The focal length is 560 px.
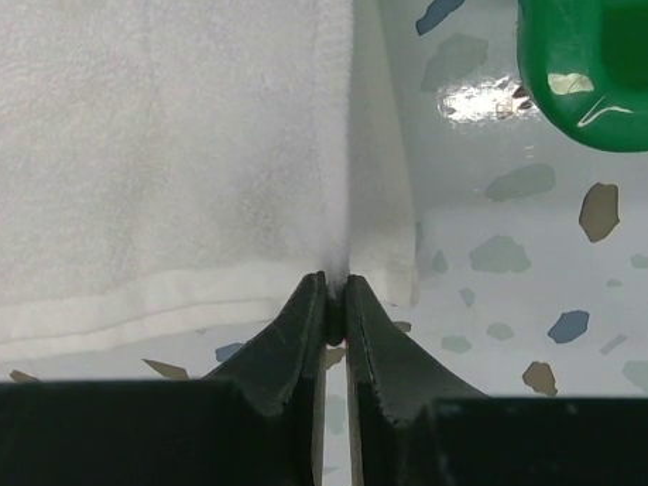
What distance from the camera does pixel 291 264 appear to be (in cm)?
18.4

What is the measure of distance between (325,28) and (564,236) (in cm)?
9.9

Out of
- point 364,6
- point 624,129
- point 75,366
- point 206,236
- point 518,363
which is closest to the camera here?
point 624,129

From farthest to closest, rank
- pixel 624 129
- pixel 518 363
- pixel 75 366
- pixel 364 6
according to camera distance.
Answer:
1. pixel 75 366
2. pixel 518 363
3. pixel 364 6
4. pixel 624 129

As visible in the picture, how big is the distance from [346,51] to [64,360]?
6.48 inches

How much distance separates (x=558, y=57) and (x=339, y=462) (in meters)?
0.20

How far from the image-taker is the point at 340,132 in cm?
16.0

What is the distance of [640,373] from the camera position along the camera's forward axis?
0.661 ft

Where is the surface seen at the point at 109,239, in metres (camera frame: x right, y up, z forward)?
(-0.071, 0.001, 0.186)

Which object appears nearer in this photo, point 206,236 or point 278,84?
point 278,84

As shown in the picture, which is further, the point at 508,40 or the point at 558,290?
the point at 558,290

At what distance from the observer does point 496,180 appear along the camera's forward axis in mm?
167

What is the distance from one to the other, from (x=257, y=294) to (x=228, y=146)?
5.4 centimetres

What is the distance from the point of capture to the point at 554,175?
0.17 metres

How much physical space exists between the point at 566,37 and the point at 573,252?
4.18 inches

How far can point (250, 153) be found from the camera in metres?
0.17

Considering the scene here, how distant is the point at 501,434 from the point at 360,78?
0.13 metres

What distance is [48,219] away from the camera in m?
0.18

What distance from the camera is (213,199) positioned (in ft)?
0.57

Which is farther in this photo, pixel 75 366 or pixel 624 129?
pixel 75 366

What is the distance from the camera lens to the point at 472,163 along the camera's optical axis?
165mm

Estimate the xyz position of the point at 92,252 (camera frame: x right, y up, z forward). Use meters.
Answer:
(-0.078, -0.003, 0.189)

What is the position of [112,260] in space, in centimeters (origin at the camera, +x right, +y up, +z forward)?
(-7.2, -0.6, 19.0)
